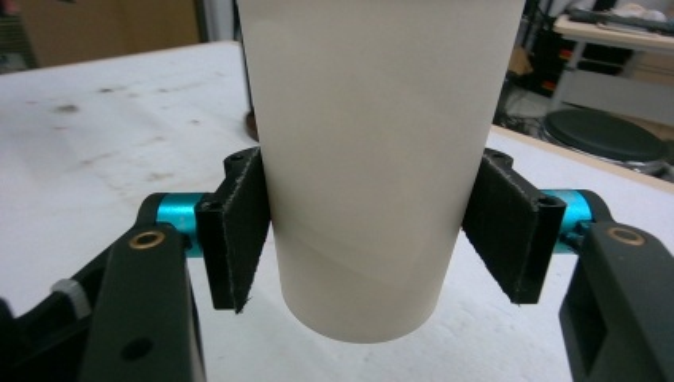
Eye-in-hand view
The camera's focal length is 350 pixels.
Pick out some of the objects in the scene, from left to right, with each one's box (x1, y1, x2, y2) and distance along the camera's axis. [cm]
- white desk: [0, 43, 674, 382]; 34.2 cm
- cardboard box: [21, 0, 199, 67]; 153.1 cm
- black round stool: [542, 110, 668, 175]; 94.2 cm
- white desk: [550, 16, 674, 126]; 156.5 cm

